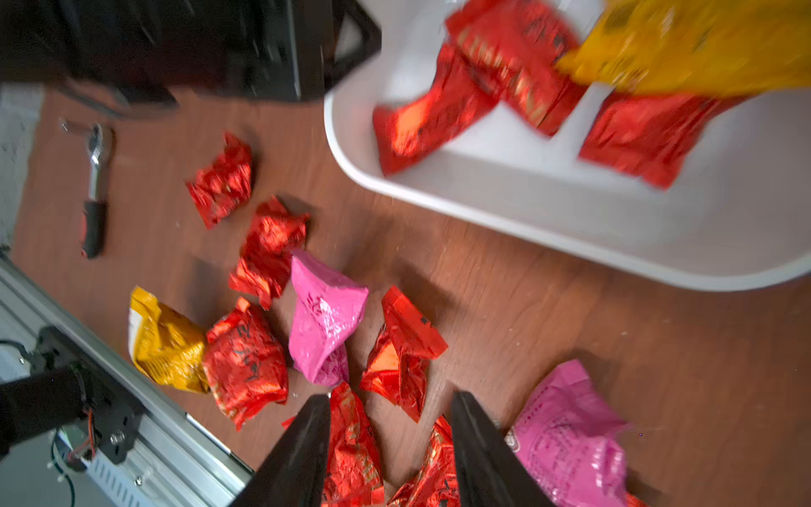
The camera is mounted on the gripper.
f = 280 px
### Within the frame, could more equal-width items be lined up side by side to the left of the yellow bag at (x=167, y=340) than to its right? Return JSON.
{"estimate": "no"}

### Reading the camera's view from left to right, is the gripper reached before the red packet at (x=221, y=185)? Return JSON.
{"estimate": "no"}

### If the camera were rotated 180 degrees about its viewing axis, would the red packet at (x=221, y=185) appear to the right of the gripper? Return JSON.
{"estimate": "yes"}

